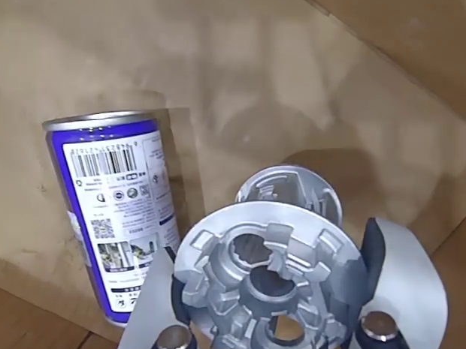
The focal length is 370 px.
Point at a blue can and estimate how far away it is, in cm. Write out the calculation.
Pixel: (108, 158)
Opposite edges: (72, 226), (171, 198)
Size in pixels = √((171 - 72)² + (226 - 198)²) = 103 px
Physical size ≈ 4.4 cm
Distance from the camera = focal length × physical size / size in pixels = 370 × 4.4 / 103 = 15.8 cm
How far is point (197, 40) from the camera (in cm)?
16.1
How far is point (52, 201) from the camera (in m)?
0.194
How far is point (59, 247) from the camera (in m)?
0.204
